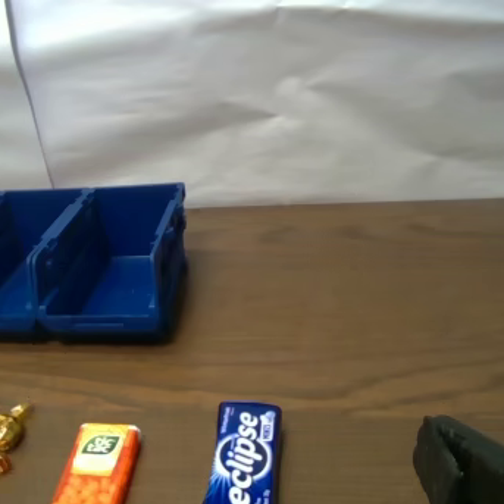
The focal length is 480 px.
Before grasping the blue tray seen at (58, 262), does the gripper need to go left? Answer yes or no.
yes
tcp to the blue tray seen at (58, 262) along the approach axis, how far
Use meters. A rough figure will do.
It's 0.28 m.
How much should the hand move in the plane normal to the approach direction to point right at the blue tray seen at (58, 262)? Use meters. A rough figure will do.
You'd move 0.12 m left and 0.11 m down.
